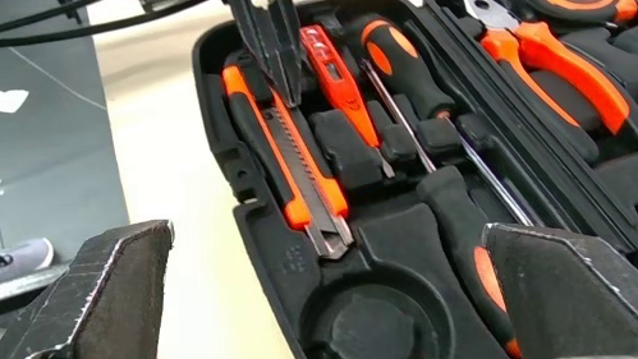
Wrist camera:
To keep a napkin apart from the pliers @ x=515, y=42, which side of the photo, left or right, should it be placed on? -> Left
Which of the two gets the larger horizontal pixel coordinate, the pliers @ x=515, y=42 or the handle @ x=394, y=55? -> The pliers
